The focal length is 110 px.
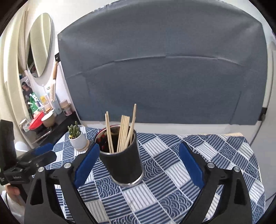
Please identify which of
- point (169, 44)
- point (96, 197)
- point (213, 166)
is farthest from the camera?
point (169, 44)

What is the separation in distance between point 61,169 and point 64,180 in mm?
14

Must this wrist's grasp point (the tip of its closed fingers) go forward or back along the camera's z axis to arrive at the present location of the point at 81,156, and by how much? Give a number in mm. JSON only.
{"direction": "back", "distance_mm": 48}

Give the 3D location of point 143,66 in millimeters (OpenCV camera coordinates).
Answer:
(23, -188, 386)

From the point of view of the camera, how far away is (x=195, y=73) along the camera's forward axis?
13.47 inches

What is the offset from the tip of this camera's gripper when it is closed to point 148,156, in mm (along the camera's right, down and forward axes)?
(40, 116, 236)

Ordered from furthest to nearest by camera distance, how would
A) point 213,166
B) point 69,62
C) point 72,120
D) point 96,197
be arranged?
1. point 72,120
2. point 69,62
3. point 96,197
4. point 213,166

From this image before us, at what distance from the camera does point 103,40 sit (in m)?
0.359

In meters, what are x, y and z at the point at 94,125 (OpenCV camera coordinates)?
(-0.282, 0.070, 0.648)

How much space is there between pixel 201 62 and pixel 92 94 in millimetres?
537

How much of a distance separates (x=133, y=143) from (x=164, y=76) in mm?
293

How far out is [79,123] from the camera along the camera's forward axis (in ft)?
2.216

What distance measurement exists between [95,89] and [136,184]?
1.521 ft

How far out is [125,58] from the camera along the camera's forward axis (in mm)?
383

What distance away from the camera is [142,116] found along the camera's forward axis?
51.5 cm

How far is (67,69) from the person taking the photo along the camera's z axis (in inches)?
19.03

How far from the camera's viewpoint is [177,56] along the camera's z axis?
0.329 m

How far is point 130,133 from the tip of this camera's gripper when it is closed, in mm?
119

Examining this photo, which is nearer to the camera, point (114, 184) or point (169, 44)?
point (114, 184)

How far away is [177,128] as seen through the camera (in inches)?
18.57

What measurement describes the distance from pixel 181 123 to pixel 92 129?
18.08 inches

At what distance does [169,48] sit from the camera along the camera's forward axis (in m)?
0.322

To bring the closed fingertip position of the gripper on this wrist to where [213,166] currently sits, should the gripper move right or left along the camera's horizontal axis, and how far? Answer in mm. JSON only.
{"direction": "right", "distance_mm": 60}

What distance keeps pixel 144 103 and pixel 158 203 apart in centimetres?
39.4

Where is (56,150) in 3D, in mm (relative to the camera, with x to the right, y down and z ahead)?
(-427, 192, 415)

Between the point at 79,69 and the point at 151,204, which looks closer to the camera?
the point at 151,204

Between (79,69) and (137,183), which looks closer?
(137,183)
